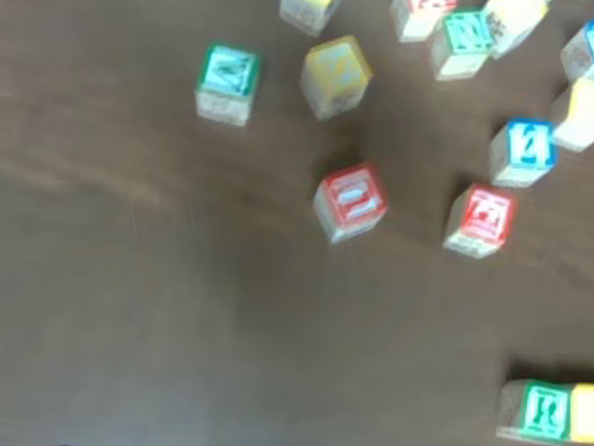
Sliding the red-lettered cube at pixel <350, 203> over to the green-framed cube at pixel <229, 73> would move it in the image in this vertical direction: up.
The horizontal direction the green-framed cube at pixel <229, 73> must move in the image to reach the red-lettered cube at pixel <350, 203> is right.
